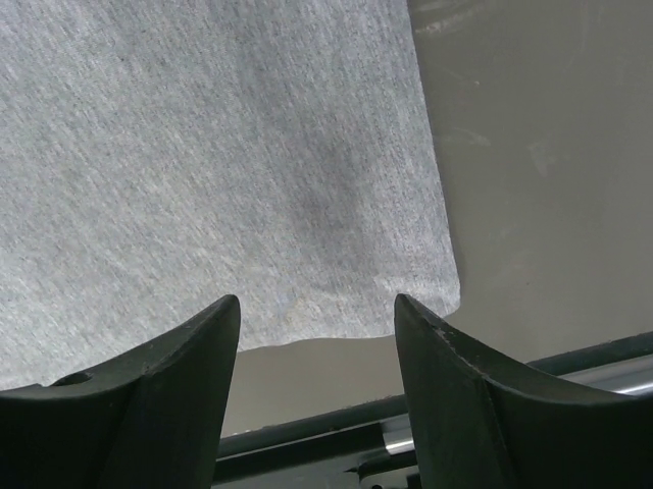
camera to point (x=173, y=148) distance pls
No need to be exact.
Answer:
approx. 16 centimetres
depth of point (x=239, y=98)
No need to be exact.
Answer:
approx. 16 centimetres
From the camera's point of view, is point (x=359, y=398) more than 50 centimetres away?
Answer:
no
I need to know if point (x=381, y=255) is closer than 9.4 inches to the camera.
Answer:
yes
